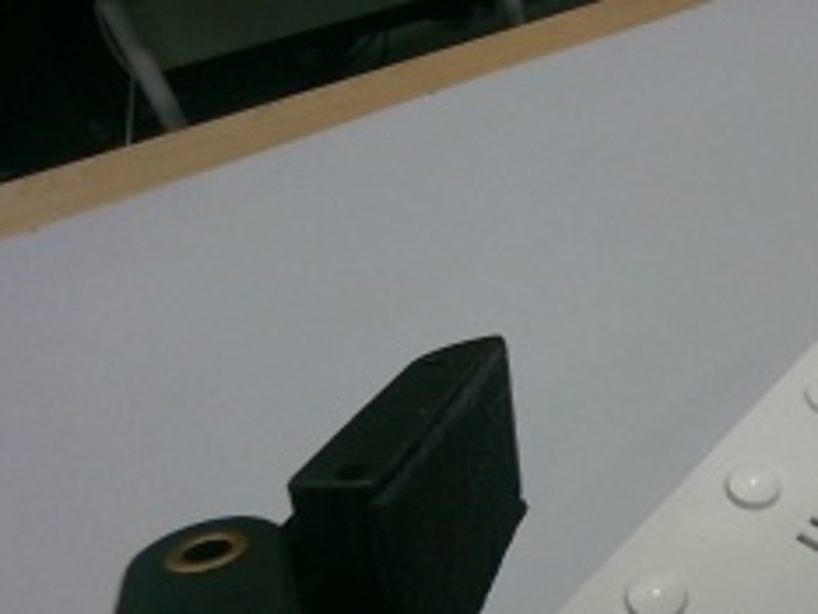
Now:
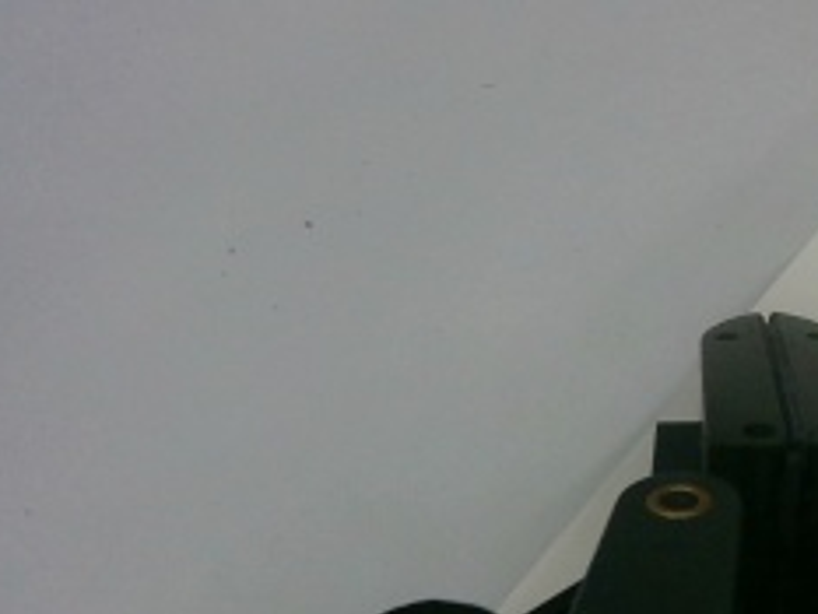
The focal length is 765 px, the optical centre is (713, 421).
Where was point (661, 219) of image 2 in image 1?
[682, 385]
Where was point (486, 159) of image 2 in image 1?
[573, 350]
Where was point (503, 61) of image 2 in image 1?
[581, 297]
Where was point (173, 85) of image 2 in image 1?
[367, 302]
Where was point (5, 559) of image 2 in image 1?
hidden
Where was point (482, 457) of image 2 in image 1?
[578, 509]
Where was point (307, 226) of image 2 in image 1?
hidden
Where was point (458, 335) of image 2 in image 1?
[560, 444]
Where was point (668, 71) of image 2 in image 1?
[683, 307]
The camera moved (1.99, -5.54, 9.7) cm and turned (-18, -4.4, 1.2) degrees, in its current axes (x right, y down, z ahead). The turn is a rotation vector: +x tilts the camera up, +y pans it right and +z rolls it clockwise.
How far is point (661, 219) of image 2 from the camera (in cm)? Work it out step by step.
In image 1: (682, 385)
Lens distortion: small
Corrected for the turn = (682, 385) rotated by (18, 4.4, -1.2) degrees = (738, 132)
Shift in y = 132 - 219 = -87 px
Pixels from centre = 132 - 421 = -289 px
Depth = (focal length * move down - pixels from centre * move ahead) / shift = (765 * (-5.54) - (-289) * 9.7) / (-87) = (-4238.1 - (-2803.3)) / (-87) = -1434.8 / (-87) = 16.5 cm
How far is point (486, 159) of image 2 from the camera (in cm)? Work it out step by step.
In image 1: (573, 350)
Lens distortion: small
Corrected for the turn = (573, 350) rotated by (18, 4.4, -1.2) degrees = (620, 97)
Shift in x = 620 - 486 = 134 px
Pixels from centre = 620 - 713 = -93 px
Depth = (focal length * move right - pixels from centre * move ahead) / shift = (765 * 1.99 - (-93) * 9.7) / 134 = (1522.35 - (-902.1)) / 134 = 2424.45 / 134 = 18.1 cm
